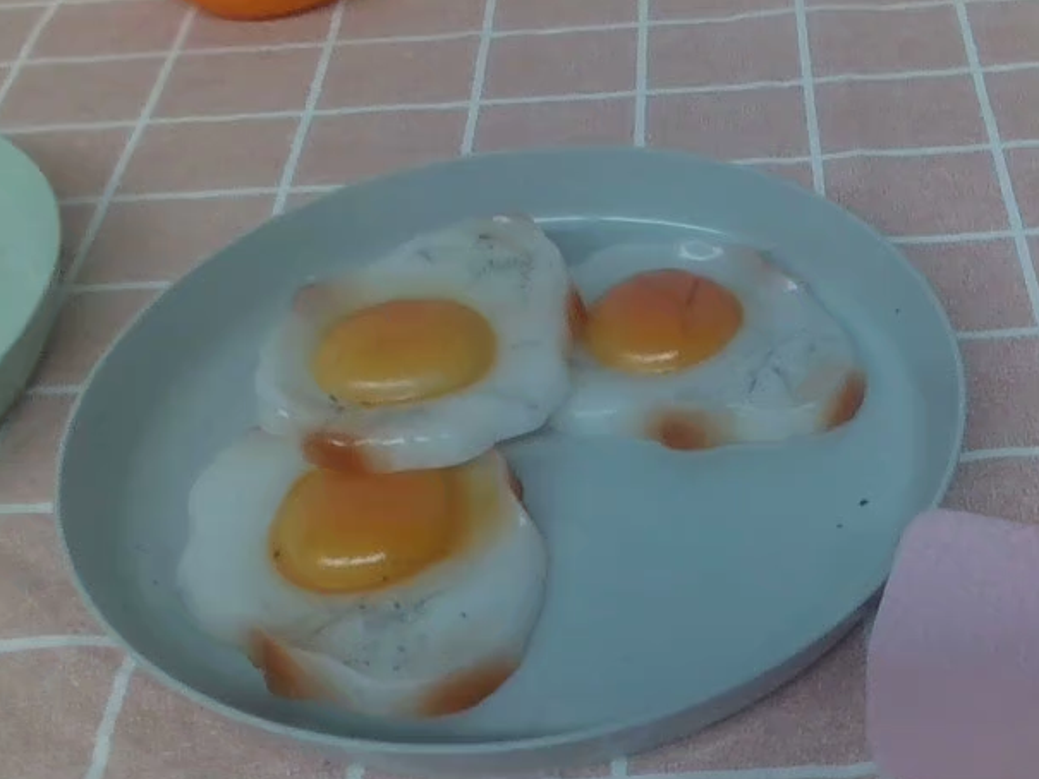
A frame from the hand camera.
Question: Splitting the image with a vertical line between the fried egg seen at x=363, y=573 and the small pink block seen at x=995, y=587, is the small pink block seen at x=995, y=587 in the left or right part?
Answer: Right

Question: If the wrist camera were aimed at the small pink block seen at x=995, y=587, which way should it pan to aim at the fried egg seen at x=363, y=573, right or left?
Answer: Left

